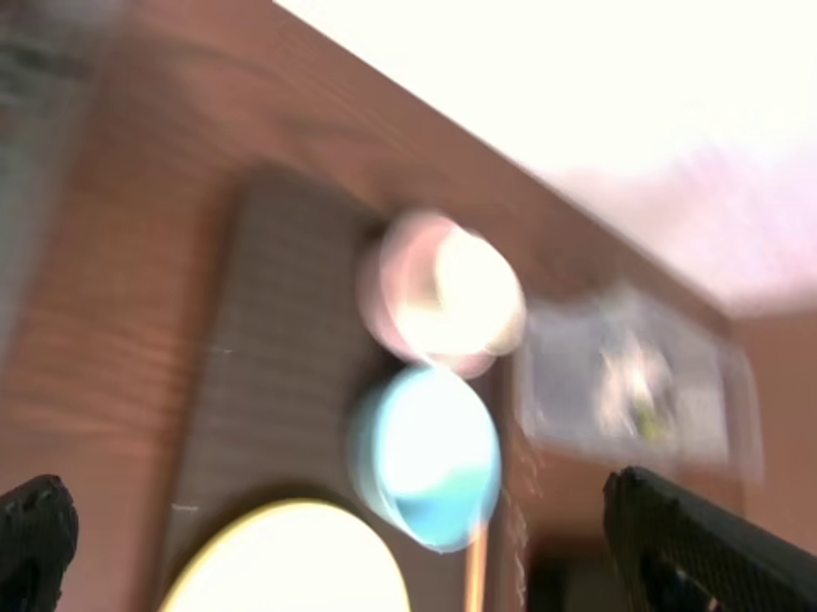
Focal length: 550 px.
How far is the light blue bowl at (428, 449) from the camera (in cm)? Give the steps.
Real span: about 11.3 cm
Opposite edges: (382, 515), (474, 393)
Span in pixels = sqrt((474 - 382)^2 + (515 - 393)^2) = 153 px
Distance from the camera = focal length * real span / span in pixels = 550 * 11.3 / 153 = 40.6 cm
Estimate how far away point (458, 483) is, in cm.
42.4
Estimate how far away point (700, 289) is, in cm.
87.2
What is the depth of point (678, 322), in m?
0.797
